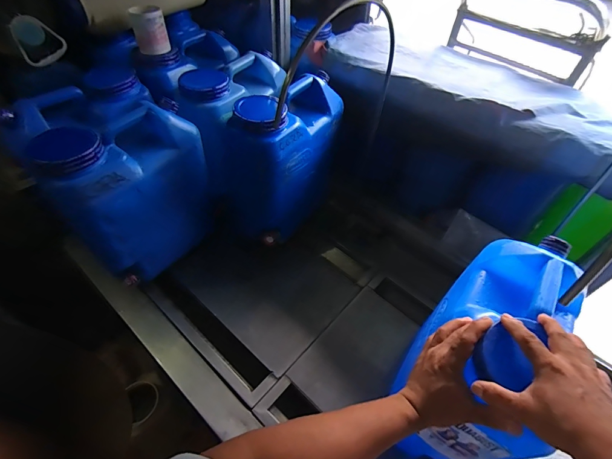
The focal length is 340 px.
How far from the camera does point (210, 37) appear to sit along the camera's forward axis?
101.9 cm

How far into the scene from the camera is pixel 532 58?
3.916 feet

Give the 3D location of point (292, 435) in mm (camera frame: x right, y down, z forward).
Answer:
(-15, 224, 369)

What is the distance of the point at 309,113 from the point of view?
866mm

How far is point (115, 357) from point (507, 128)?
1.192 metres

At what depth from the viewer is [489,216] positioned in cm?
89.2

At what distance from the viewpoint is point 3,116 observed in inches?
29.10

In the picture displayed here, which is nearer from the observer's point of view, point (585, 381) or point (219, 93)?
point (585, 381)

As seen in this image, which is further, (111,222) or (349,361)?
(349,361)

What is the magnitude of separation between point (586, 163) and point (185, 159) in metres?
0.854

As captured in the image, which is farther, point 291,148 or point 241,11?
point 241,11

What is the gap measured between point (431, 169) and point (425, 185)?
0.047 m

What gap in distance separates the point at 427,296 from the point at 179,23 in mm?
1095

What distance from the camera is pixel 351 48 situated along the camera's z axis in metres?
0.966

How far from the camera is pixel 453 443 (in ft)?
1.693

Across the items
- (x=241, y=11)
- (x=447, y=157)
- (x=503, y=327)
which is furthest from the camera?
(x=241, y=11)

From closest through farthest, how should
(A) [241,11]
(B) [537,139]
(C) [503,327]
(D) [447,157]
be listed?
(C) [503,327], (B) [537,139], (D) [447,157], (A) [241,11]

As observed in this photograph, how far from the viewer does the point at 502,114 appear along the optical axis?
2.410 feet

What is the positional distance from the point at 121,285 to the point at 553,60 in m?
1.534

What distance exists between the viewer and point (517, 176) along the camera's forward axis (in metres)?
0.827

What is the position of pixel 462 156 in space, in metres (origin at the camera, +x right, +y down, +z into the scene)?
(0.413, -0.192, 0.890)

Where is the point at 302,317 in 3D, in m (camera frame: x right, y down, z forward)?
(-0.010, 0.276, 1.064)

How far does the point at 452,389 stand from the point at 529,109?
0.642 meters
